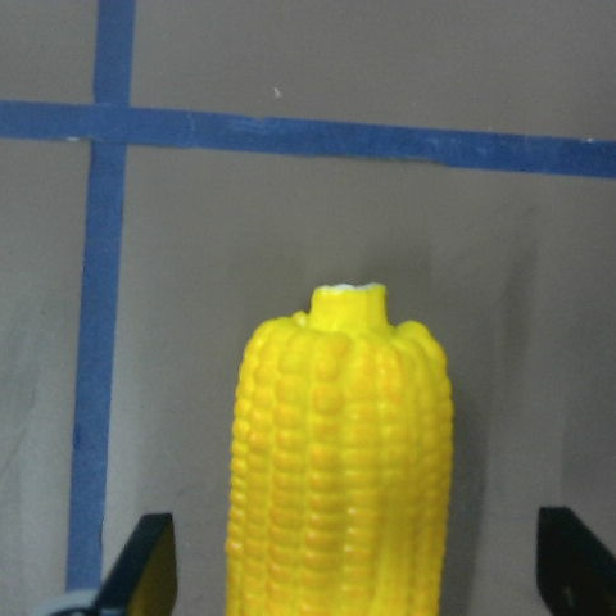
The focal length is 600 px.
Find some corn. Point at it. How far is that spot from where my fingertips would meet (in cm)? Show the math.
Where the fingertips would meet: at (352, 524), depth ≈ 16.0 cm
Corn: at (344, 449), depth ≈ 12.2 cm
Ahead = object depth - fingertip depth = 12.2 - 16.0 = -3.8 cm
Right of the fingertips ≈ -0.5 cm
Down from the fingertips ≈ -2.9 cm
Total distance = sqrt(ahead^2 + right^2 + down^2) = sqrt((-3.8)^2 + (-0.5)^2 + (-2.9)^2) = 4.8 cm
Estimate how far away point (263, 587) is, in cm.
12.9
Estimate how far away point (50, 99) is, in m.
0.16
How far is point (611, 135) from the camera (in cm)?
16.1
